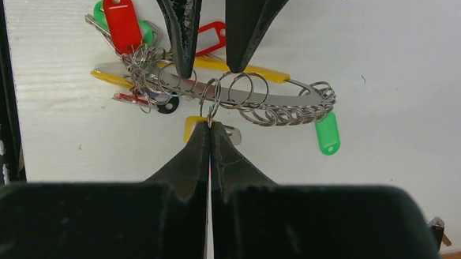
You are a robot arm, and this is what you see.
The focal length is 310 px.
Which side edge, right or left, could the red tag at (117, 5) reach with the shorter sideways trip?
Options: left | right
left
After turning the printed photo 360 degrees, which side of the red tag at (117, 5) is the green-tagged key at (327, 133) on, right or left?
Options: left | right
right
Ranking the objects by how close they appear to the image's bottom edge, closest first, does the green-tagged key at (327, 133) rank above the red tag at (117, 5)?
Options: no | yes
yes
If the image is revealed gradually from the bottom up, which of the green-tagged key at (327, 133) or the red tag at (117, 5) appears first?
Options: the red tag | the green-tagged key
the green-tagged key
